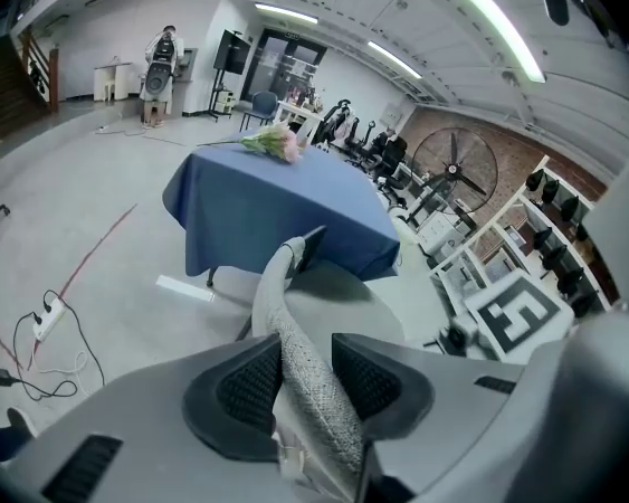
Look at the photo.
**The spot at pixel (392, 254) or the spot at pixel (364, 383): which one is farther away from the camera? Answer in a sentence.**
Between the spot at pixel (392, 254) and the spot at pixel (364, 383), the object deeper in the scene is the spot at pixel (392, 254).

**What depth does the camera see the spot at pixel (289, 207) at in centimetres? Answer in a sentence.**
The camera is separated from the spot at pixel (289, 207) by 39.6cm.

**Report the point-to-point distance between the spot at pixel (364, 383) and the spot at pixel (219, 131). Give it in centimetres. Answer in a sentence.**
The estimated distance from the spot at pixel (219, 131) to the spot at pixel (364, 383) is 336.4cm.

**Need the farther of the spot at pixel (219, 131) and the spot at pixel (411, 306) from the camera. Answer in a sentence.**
Between the spot at pixel (219, 131) and the spot at pixel (411, 306), the greater distance from the camera belongs to the spot at pixel (219, 131).

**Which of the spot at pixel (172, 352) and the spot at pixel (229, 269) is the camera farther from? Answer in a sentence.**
In terms of distance to the camera, between the spot at pixel (172, 352) and the spot at pixel (229, 269) the larger belongs to the spot at pixel (229, 269).

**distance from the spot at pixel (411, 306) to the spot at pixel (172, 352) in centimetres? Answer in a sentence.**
The spot at pixel (172, 352) lies at a distance from the spot at pixel (411, 306) of about 176.7cm.

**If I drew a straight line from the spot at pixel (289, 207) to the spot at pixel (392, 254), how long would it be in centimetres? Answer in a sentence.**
The distance separating the spot at pixel (289, 207) and the spot at pixel (392, 254) is roughly 33.4cm.

